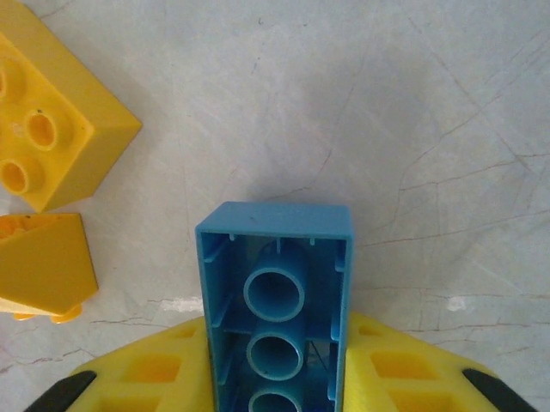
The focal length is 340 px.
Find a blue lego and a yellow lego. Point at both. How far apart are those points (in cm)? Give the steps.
Blue lego: pixel (276, 259), depth: about 7.2 cm
Yellow lego: pixel (65, 129), depth: about 7.7 cm
Difference across the image: about 5.6 cm
Depth difference = 7.7 - 7.2 = 0.5 cm
Straight-line distance = sqrt(difference across the image^2 + depth difference^2) = sqrt(5.6^2 + 0.5^2) = 5.6 cm
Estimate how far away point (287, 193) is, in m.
0.091
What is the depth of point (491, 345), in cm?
8.9
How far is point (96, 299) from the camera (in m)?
0.118
